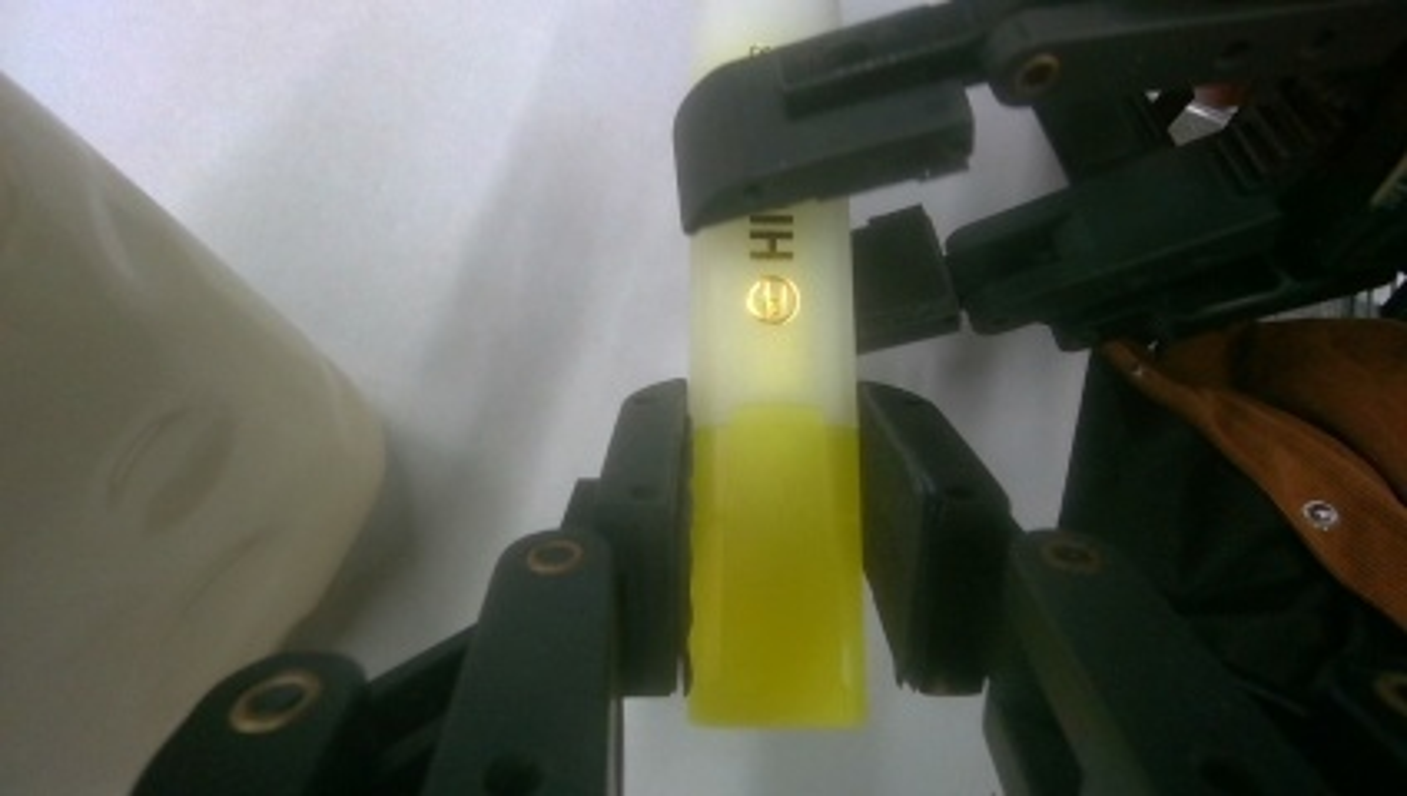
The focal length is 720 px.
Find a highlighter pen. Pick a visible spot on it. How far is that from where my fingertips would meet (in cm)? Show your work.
Where the fingertips would meet: pixel (765, 446), depth ≈ 11.4 cm
Highlighter pen: pixel (774, 585), depth ≈ 8.1 cm
Ahead = object depth - fingertip depth = 8.1 - 11.4 = -3.3 cm
Right of the fingertips ≈ -0.2 cm
Down from the fingertips ≈ 1.4 cm
Total distance = √(ahead² + right² + down²) = √((-3.3)² + (-0.2)² + 1.4²) = 3.6 cm
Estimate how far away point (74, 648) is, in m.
0.074
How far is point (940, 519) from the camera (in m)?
0.071
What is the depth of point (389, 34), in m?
0.180
